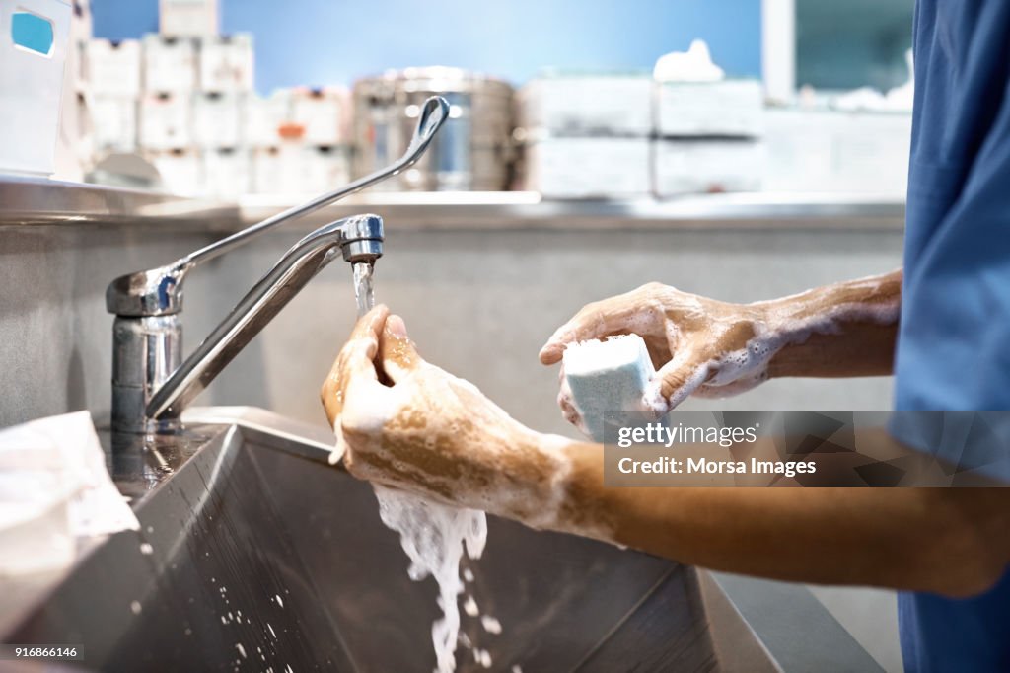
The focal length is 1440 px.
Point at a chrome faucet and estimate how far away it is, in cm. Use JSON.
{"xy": [163, 299], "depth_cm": 80.4}
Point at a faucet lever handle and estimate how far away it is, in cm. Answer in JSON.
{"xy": [172, 275], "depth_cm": 80.4}
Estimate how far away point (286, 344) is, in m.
1.194
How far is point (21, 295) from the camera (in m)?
0.758
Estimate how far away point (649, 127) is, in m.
1.180
